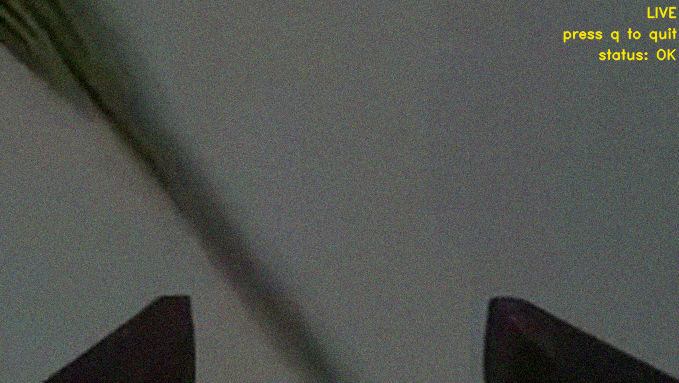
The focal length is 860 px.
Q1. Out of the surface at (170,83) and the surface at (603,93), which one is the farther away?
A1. The surface at (170,83)

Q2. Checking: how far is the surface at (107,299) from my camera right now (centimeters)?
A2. 21.9 cm

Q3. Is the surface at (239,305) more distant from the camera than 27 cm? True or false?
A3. False

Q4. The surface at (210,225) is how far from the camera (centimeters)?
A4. 20.4 cm

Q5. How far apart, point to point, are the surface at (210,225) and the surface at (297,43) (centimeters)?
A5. 4.9 cm

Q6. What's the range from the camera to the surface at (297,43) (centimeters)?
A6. 18.8 cm

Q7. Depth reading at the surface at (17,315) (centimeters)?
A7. 23.0 cm

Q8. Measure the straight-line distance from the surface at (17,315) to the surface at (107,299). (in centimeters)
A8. 3.2 cm

